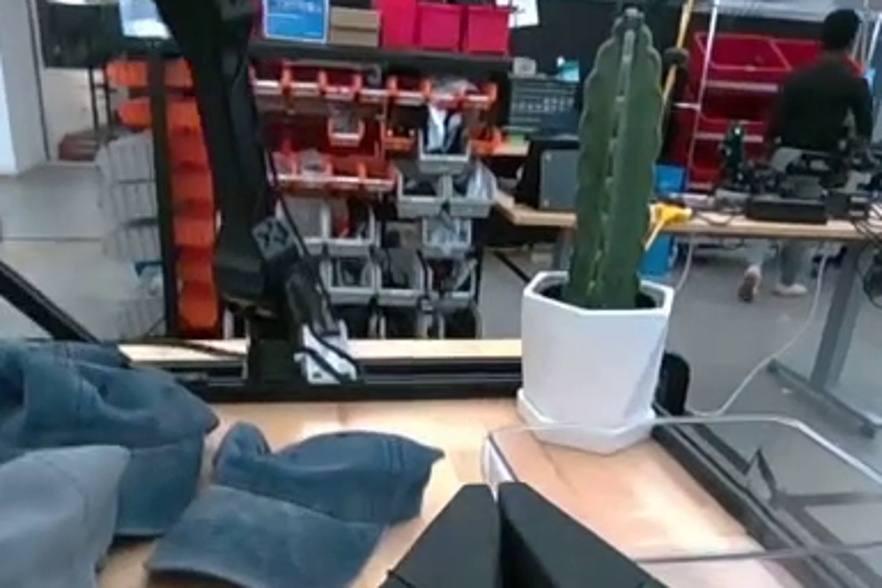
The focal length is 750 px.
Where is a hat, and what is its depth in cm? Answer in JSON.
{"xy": [279, 531], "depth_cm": 48.8}
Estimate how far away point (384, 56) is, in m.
2.110
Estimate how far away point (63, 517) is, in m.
0.387
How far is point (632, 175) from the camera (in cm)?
62.5
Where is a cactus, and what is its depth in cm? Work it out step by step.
Position in the image: (625, 102)
Opposite edges: (598, 309), (635, 11)
Size in pixels = sqrt((635 - 598)**2 + (309 - 11)**2) = 300 px
Physical size ~ 24.4 cm
Depth = focal length * physical size / size in pixels = 750 * 24.4 / 300 = 61.0 cm
